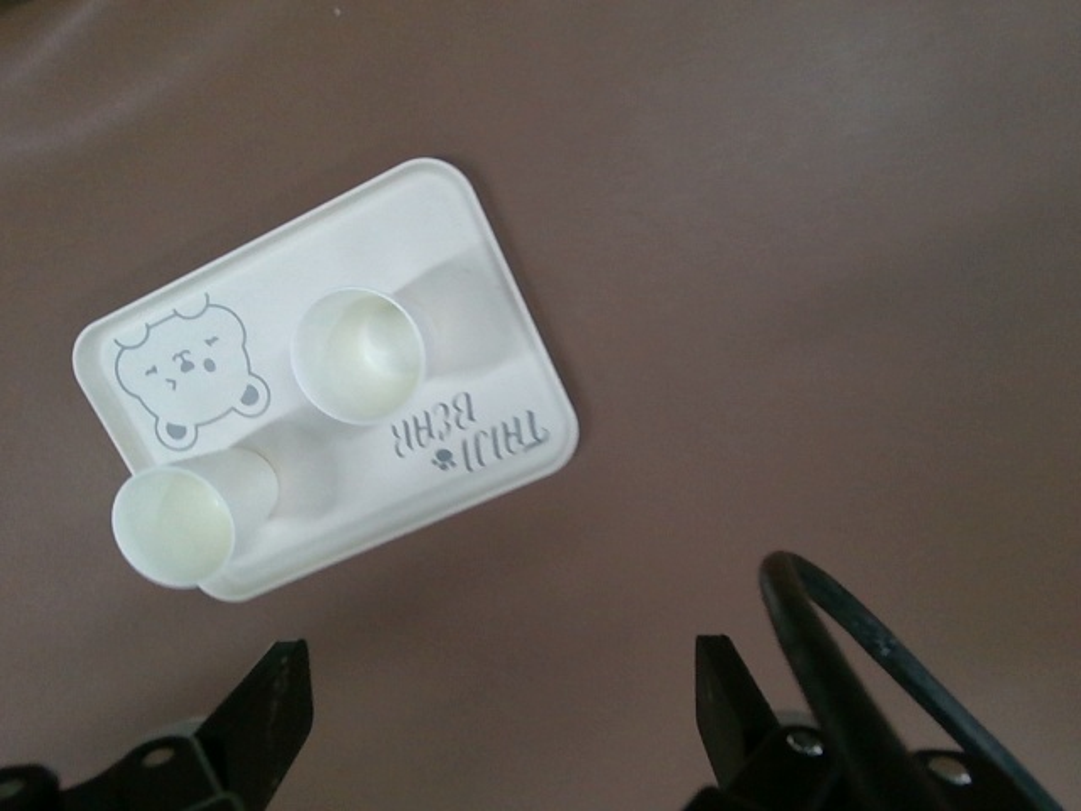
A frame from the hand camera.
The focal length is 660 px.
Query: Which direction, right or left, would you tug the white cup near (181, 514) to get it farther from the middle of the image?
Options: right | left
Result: left
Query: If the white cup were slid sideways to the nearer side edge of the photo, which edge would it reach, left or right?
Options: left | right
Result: left
